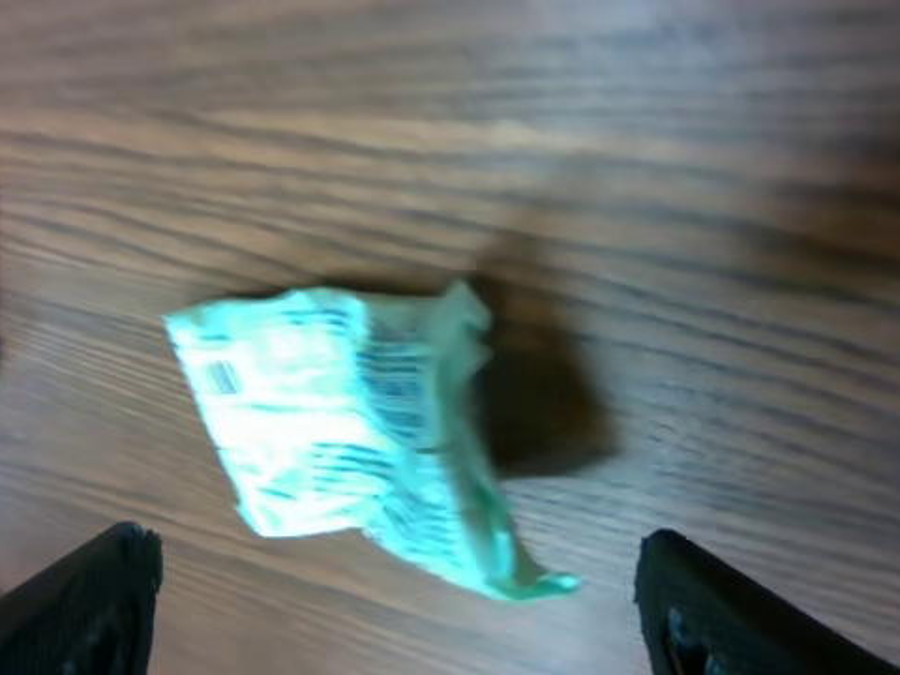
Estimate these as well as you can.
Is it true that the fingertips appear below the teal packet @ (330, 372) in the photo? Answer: yes
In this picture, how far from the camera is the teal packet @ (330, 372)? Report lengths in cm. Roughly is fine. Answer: 15 cm
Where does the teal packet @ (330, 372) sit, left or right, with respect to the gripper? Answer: left
